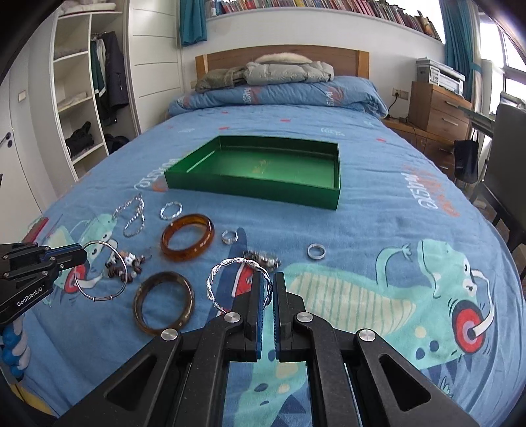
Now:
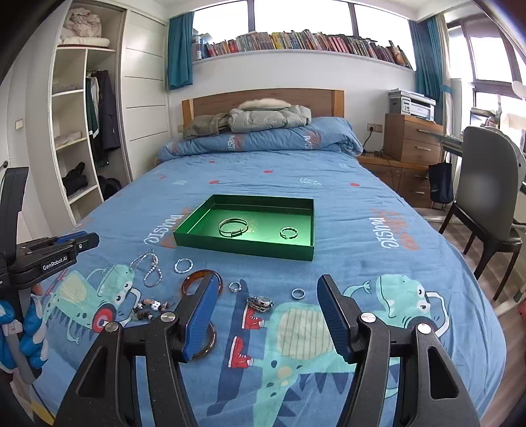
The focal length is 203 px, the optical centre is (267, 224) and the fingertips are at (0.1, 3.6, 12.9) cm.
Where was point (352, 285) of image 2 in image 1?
[389, 246]
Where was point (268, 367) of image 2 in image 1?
[263, 360]
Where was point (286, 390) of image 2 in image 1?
[285, 398]
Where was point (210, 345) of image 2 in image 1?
[185, 317]
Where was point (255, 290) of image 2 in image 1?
[256, 243]
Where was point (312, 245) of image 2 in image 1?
[336, 189]
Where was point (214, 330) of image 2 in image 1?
[192, 295]
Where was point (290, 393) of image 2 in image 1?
[290, 403]
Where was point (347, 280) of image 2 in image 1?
[382, 239]
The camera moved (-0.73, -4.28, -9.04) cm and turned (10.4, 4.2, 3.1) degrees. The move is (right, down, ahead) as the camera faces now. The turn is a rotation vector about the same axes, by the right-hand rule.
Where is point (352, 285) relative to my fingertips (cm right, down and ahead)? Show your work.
Match in image 1: (389, 246)
Lens distortion: too large to triangulate
Depth ≈ 31.1 cm
Right of the camera ≈ 14.4 cm
Down from the camera ≈ 10.3 cm
From the fingertips = (right, down, depth) - fingertips = (14.4, 10.3, 31.1) - (0.1, 3.6, 12.9) = (14.3, 6.7, 18.2) cm
Would the fingertips close on that exact spot? no
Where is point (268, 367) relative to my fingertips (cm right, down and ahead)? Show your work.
Match in image 1: (263, 360)
Lens distortion: too large to triangulate
Depth ≈ 20.9 cm
Right of the camera ≈ 0.1 cm
Down from the camera ≈ 18.1 cm
From the fingertips = (right, down, depth) - fingertips = (0.1, 18.1, 20.9) - (0.1, 3.6, 12.9) = (0.0, 14.5, 8.0) cm
Would the fingertips close on that exact spot? no
